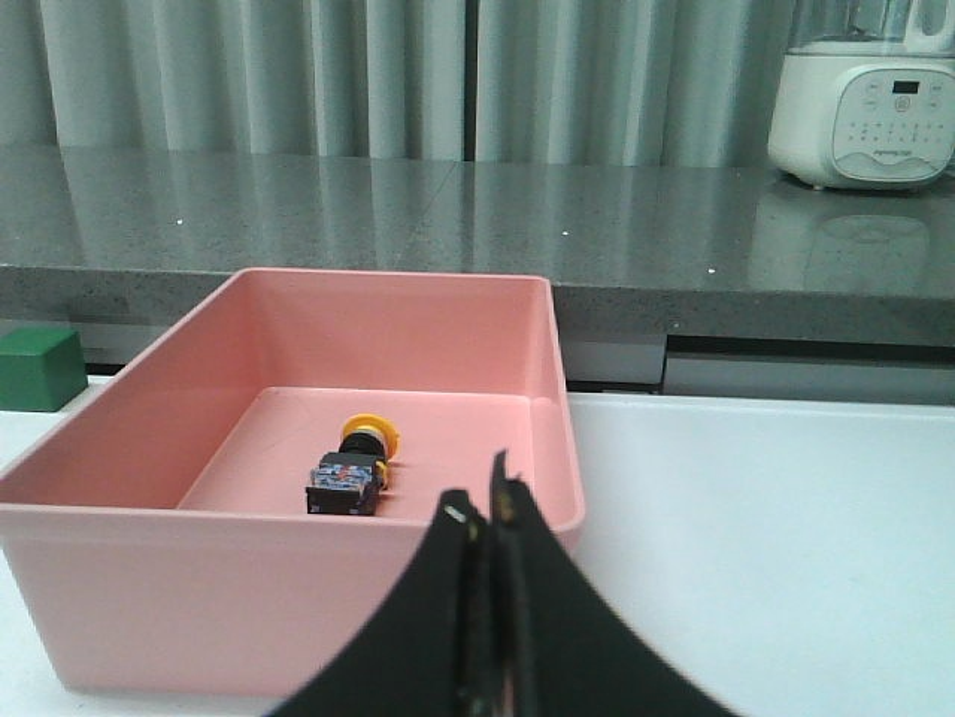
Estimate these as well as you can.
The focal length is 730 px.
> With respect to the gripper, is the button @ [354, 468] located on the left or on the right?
Left for the button @ [354, 468].
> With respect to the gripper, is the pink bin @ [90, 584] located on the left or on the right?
Left for the pink bin @ [90, 584].
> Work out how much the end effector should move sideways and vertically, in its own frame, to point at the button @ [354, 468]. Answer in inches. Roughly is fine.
Move 3 inches left and 6 inches down.
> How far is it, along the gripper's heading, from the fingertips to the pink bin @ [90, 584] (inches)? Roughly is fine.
That'd be 6 inches.
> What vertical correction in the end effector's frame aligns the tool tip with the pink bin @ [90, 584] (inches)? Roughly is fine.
You'd move 5 inches down.
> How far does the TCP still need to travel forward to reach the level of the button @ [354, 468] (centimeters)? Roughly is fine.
Around 28 centimeters to go.
